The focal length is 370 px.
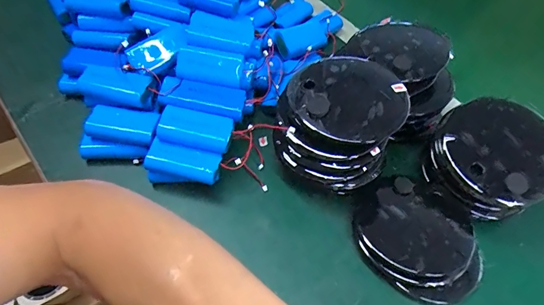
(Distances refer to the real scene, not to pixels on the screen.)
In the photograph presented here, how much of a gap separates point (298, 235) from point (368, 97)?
0.14m

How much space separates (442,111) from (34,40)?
41.3cm

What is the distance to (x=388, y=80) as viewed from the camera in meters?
0.34

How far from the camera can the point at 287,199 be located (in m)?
0.36

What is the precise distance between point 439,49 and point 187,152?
0.27 m

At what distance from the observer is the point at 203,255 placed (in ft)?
0.72

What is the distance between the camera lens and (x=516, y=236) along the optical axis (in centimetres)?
35.6

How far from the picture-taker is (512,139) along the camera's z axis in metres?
0.33

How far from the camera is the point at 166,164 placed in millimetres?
331

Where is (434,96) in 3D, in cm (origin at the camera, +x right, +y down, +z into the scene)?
(16.6, -5.7, 37.4)

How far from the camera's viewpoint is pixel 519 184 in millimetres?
321

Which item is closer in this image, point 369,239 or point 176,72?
point 369,239

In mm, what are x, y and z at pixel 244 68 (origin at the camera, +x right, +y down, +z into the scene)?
(-29, -88, 386)

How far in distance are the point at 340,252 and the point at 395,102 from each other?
5.70 inches

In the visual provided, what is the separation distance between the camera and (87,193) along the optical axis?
9.95 inches

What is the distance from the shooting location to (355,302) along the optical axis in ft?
1.03

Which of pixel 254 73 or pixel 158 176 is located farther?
pixel 254 73

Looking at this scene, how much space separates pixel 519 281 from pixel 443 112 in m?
0.17

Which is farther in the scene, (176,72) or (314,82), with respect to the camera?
(176,72)

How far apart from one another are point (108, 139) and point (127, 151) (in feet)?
0.07

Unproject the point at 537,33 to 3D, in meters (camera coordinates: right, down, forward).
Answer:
(0.573, -0.258, 0.789)
